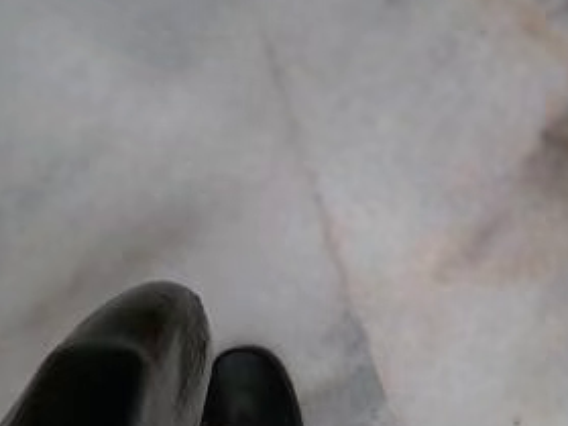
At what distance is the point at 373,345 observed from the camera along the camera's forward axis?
63.9 centimetres

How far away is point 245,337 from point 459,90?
0.26 m

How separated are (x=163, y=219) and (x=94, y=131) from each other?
0.09m

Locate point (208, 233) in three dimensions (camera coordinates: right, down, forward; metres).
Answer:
(-0.059, 0.017, 0.654)

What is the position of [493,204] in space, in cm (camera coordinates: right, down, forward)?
(16.4, -0.5, 64.1)

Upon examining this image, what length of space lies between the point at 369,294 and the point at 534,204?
14.6cm

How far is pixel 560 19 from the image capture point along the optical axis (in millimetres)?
649

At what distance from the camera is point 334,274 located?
0.65 metres

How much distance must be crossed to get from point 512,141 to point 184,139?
258mm

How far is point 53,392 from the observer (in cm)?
7.0

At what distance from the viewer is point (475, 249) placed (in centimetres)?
63.9

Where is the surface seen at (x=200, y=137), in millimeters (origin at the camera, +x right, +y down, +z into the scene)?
(-66, -59, 660)

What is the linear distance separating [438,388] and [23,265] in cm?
34.3

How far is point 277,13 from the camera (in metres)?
0.66

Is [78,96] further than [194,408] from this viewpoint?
Yes

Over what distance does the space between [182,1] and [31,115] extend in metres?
0.15

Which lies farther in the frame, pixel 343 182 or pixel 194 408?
pixel 343 182

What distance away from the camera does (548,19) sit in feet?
2.13

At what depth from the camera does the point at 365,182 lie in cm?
64.9

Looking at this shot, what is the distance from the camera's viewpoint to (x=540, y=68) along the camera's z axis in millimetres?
647
